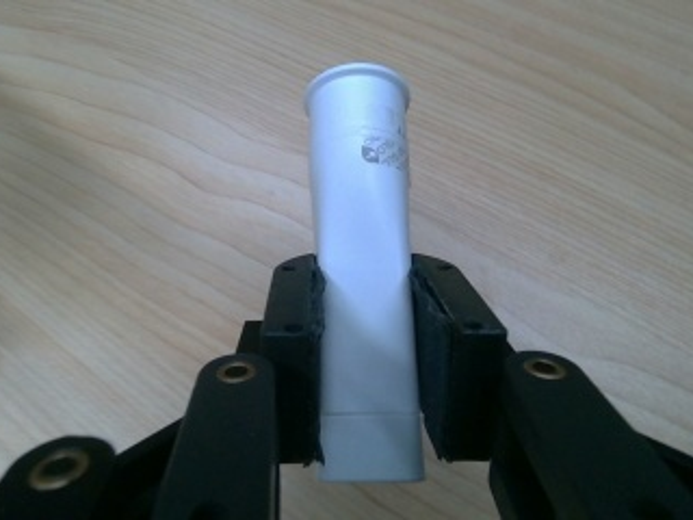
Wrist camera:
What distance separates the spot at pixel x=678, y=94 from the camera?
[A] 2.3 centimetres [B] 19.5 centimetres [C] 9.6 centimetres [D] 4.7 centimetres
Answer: [B]
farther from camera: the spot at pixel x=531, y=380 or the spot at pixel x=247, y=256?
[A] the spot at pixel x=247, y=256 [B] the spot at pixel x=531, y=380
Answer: [A]
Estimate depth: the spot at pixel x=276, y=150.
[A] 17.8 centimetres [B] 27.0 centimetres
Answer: [A]
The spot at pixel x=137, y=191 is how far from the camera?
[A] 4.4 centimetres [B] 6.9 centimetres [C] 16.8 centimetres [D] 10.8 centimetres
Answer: [C]
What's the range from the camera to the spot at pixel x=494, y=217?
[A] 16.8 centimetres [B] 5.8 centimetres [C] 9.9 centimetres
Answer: [A]
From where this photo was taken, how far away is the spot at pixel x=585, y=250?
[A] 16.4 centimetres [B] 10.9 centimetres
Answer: [A]
